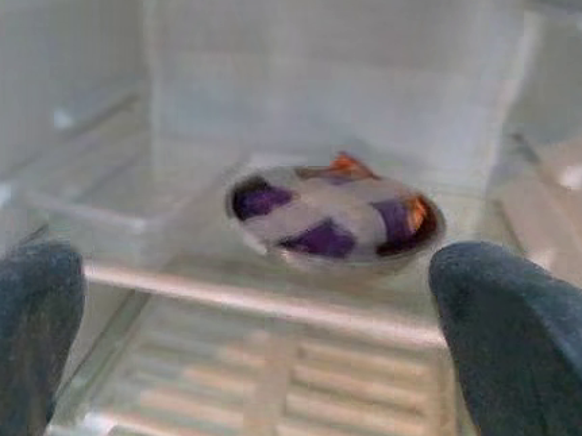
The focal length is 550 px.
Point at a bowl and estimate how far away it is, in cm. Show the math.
Position in the image: (334, 211)
Opposite edges: (229, 215), (437, 209)
Size in the image = √((437 - 229)² + (215 - 209)²) = 208 px
True size ≈ 16.2 cm
Distance from the camera = focal length · true size / size in the image = 550 · 16.2 / 208 = 42.8 cm
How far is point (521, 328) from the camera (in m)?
0.073
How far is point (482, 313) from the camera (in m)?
0.084
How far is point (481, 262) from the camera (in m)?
0.087
